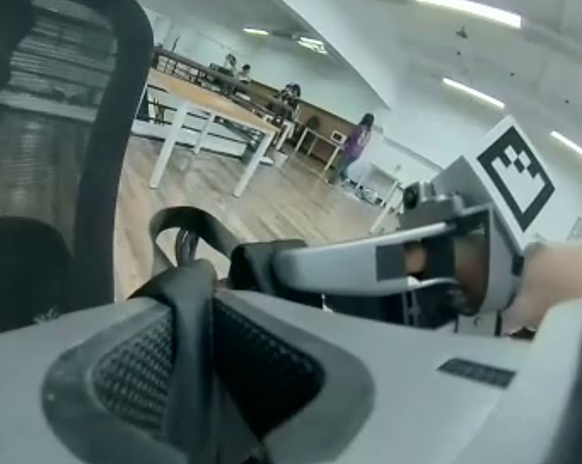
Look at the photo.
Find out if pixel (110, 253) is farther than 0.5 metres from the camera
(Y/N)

N

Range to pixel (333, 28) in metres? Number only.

3.08

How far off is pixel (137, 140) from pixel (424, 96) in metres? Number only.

5.83

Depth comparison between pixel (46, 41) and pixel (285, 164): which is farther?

pixel (285, 164)

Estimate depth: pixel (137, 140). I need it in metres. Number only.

2.07

